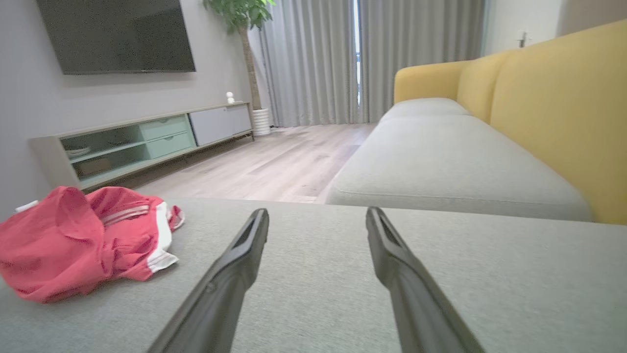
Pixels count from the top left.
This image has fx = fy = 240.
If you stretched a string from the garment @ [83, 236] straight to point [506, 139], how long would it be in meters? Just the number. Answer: 1.12
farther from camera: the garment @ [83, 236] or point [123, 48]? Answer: point [123, 48]
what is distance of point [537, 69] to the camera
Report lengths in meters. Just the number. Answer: 0.78
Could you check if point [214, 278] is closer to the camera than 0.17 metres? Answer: yes
